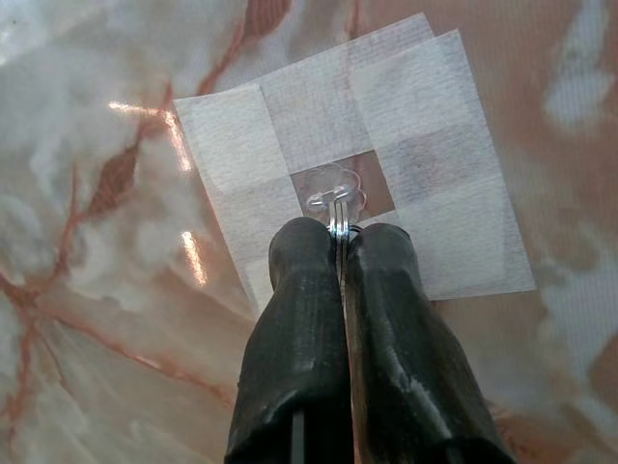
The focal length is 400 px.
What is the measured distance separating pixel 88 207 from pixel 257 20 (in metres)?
0.113

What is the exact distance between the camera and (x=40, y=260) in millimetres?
198

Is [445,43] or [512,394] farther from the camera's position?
[512,394]

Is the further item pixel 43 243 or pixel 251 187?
pixel 43 243

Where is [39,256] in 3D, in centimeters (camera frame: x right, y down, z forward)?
(-13.6, 1.2, 19.7)

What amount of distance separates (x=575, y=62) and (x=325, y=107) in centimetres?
7.5

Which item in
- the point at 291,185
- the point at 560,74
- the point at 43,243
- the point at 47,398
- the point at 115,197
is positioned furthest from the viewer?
the point at 47,398

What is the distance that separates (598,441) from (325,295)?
146 millimetres

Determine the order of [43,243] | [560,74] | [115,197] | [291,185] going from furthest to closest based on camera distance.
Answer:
[43,243], [115,197], [291,185], [560,74]

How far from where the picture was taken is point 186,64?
0.145 meters

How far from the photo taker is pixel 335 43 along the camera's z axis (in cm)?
12.8

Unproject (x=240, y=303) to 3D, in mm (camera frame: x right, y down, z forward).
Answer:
(-30, 31, 170)

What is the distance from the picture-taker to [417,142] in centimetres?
13.0

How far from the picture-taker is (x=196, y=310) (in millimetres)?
179

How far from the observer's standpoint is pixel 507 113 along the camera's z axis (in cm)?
12.1

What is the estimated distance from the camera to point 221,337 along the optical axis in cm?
18.0

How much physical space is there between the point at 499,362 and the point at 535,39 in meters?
0.111

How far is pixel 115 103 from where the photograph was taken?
0.521 feet

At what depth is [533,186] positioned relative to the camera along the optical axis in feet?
0.411

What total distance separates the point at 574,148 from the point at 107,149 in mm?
174

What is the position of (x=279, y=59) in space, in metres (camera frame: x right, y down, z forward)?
(-0.011, -0.059, 0.135)

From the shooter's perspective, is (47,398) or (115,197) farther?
(47,398)

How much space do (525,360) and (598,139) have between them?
3.16 inches
